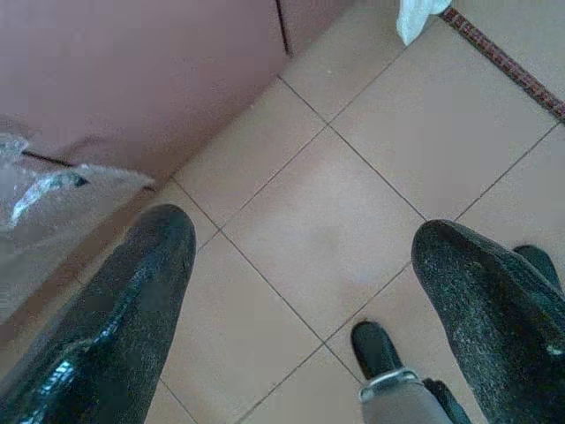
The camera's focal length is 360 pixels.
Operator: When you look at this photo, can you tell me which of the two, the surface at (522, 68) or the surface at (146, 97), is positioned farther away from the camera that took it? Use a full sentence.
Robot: Of the surface at (522, 68) and the surface at (146, 97), the one with the larger depth is the surface at (522, 68).
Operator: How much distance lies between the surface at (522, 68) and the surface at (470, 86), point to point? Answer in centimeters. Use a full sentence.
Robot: Going straight from the surface at (522, 68) to the surface at (470, 86) covers 10.4 cm.
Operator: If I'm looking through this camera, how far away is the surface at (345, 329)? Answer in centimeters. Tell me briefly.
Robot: The depth of the surface at (345, 329) is 67.9 cm.
